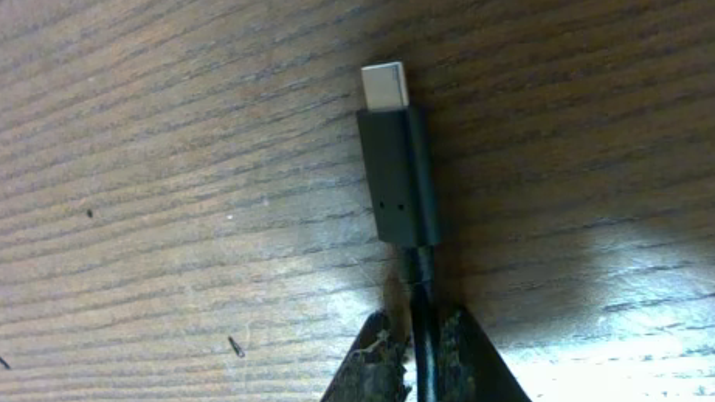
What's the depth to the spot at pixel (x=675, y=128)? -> That's 70 mm.
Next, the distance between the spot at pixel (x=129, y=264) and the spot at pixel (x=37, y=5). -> About 57 mm, straight-line.
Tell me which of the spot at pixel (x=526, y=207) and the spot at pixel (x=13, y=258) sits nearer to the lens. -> The closer one is the spot at pixel (x=526, y=207).
